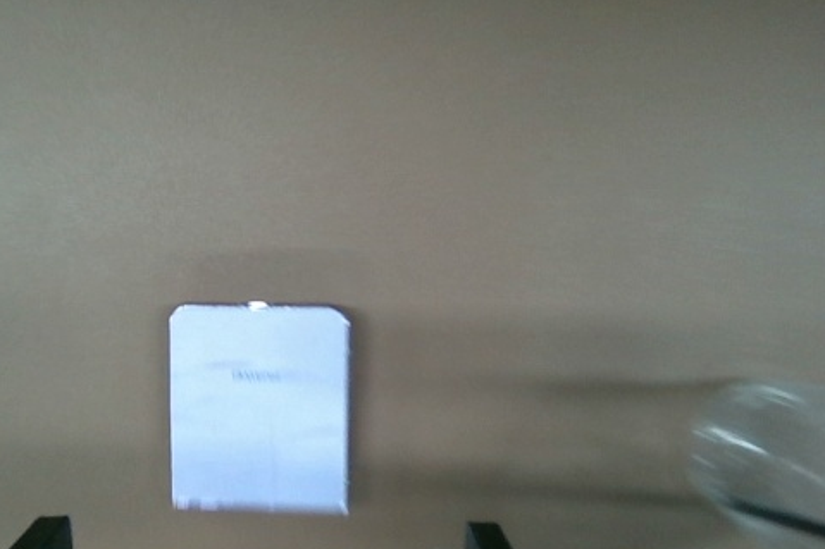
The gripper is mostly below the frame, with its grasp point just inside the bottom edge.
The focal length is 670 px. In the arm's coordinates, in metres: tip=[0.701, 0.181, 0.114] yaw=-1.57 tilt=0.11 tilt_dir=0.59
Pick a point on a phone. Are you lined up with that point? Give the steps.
Phone: at (260, 410)
Where the gripper would land: (307, 435)
Gap right in the image: about -0.019 m
Gap up in the image: about 0.011 m
Image right, in the arm's axes = (cos(yaw), sin(yaw)) = (cos(-1.57), sin(-1.57)) = (0.001, -1.000)
Image up, in the arm's axes = (-sin(yaw), cos(yaw)) = (1.000, 0.001)
Move = gap right * image right + gap up * image up = -0.019 * (0.001, -1.000) + 0.011 * (1.000, 0.001) = (0.011, 0.019) m
Target = tip + move = (0.701, 0.181) + (0.011, 0.019) = (0.712, 0.200) m
Length of the move = sqrt(0.011^2 + 0.019^2) = 0.022 m
Lined up (within 0.02 m)? 0.022 >= 0.02, so no
